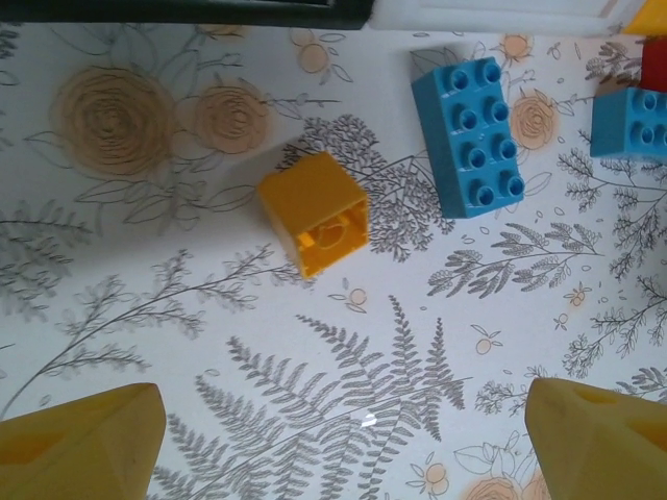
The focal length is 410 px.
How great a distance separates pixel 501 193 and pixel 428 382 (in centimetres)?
9.5

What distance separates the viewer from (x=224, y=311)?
16.3 centimetres

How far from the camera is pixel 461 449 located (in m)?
0.20

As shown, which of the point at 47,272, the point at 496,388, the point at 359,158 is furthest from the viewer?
the point at 496,388

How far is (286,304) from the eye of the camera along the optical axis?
6.71 inches

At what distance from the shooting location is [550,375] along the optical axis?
21.8cm

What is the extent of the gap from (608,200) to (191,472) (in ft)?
0.81

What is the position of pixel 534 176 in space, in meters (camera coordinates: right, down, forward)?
(0.100, -0.038, 0.206)

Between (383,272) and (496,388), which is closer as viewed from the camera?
(383,272)

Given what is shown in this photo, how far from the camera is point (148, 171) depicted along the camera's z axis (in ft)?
0.49

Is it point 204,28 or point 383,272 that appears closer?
point 204,28

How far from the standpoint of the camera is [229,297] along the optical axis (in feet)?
0.54

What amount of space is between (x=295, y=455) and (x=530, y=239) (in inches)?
6.10

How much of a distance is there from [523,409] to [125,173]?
0.22 meters

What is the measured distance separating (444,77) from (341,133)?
48 mm

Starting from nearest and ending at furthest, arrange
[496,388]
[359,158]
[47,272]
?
[47,272] → [359,158] → [496,388]

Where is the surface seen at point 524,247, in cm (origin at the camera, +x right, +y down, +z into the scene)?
(9.6, -0.2, 20.7)

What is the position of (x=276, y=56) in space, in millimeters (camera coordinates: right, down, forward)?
(-24, -78, 162)

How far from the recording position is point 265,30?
0.16 m

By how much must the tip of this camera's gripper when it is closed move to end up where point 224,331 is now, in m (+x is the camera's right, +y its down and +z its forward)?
(-0.047, -0.002, 0.070)

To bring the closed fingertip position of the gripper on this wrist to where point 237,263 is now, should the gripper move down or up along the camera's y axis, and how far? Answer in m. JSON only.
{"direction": "up", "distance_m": 0.029}

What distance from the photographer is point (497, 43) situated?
19.3 centimetres

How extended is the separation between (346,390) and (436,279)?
0.07m

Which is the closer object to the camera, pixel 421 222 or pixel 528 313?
pixel 421 222

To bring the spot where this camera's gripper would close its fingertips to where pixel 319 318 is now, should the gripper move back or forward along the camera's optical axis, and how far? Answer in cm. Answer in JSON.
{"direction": "forward", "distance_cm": 8.2}

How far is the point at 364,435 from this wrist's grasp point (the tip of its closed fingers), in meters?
0.11

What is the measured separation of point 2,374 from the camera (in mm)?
141
